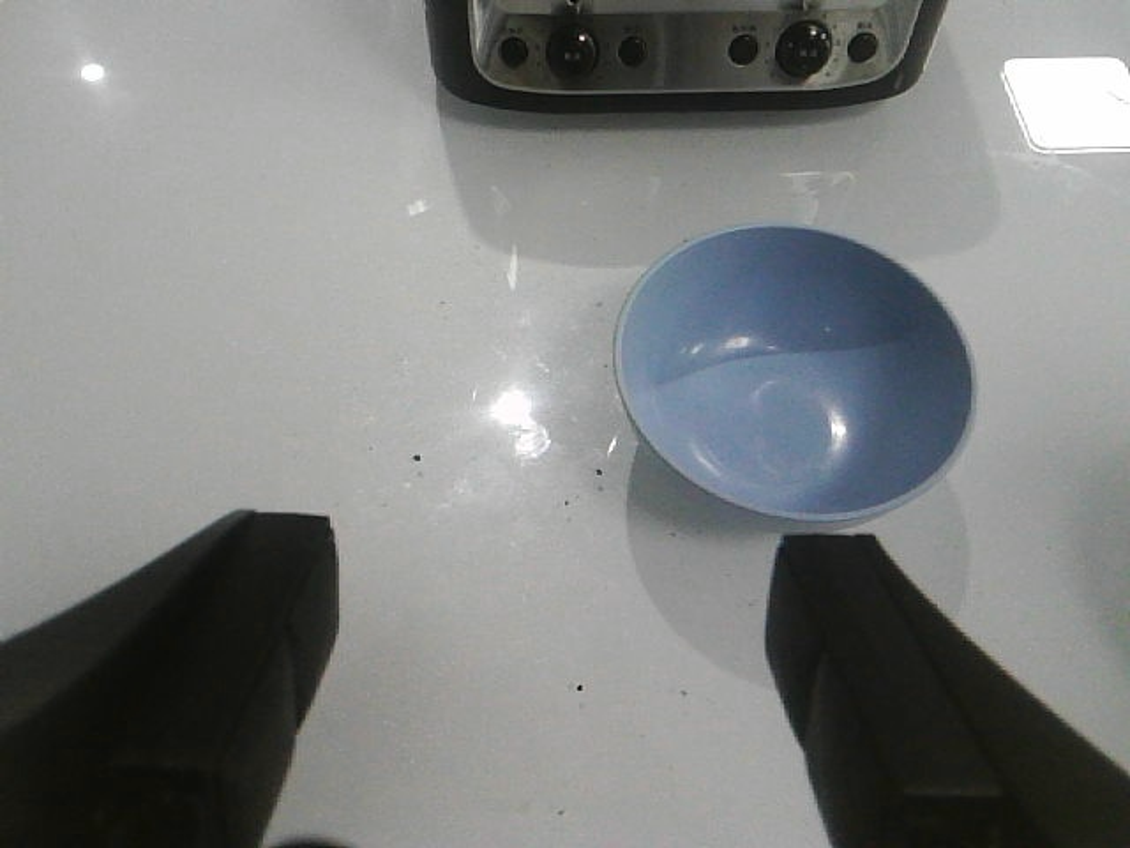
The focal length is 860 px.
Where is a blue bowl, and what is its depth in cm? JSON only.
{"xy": [795, 371], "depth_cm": 38.3}
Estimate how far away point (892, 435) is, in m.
0.345
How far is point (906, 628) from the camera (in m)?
0.090
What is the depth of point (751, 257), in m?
0.370
